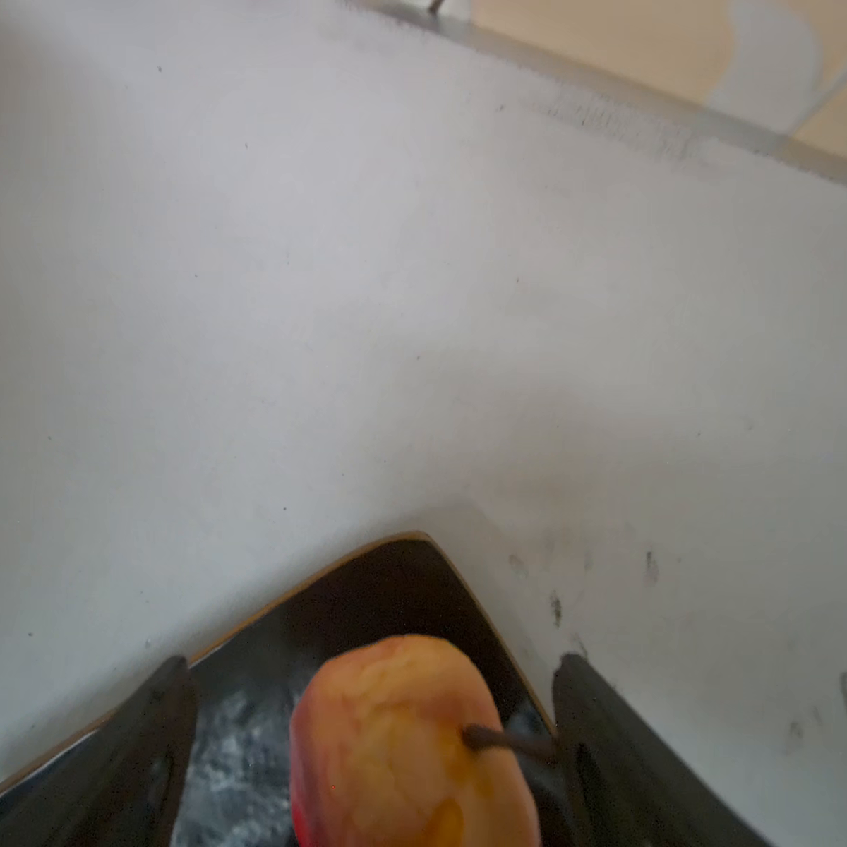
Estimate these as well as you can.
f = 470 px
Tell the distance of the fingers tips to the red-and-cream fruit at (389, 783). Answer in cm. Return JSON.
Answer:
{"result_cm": 2.8}
